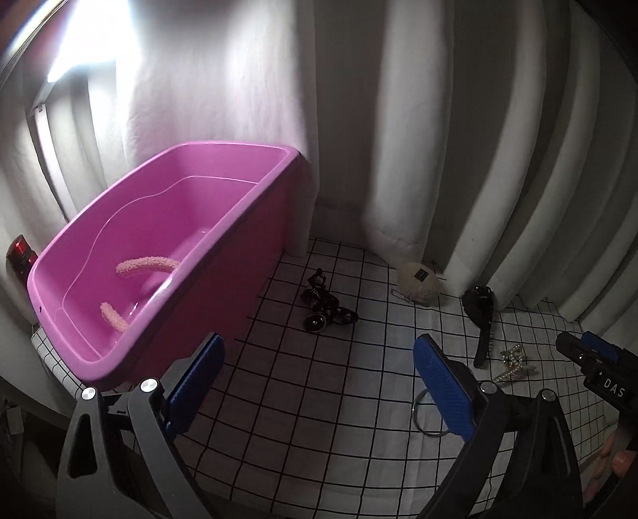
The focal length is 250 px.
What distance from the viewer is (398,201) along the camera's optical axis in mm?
328

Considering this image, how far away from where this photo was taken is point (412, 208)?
12.61 inches

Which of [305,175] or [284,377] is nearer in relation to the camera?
[284,377]

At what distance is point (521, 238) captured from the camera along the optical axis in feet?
0.89

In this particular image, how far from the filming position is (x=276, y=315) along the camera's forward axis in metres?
0.35

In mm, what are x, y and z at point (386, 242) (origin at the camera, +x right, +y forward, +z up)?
(111, 395, 42)

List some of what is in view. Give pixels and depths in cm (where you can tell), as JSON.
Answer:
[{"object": "pink tub", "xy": [223, 255]}, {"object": "fluffy pink headband", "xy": [147, 265], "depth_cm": 31.2}, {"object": "pearl clip", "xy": [512, 361], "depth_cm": 28.5}, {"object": "beige ball charm", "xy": [418, 281], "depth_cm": 35.8}, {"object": "black studded band", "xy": [480, 311]}, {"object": "red bottle", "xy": [20, 253]}]

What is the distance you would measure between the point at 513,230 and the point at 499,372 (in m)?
0.23

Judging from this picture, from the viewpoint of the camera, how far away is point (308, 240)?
0.47 meters

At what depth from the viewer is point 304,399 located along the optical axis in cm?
27.0

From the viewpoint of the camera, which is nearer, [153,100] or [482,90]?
[482,90]

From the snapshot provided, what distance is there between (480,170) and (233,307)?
382 millimetres

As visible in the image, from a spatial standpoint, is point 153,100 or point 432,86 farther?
point 153,100

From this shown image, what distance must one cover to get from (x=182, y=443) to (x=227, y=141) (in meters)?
0.43

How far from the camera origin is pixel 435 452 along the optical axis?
8.61 inches

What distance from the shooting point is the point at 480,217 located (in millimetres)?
294

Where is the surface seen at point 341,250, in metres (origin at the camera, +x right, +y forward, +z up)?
(0.041, 0.452, 0.033)

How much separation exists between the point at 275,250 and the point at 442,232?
0.29 meters
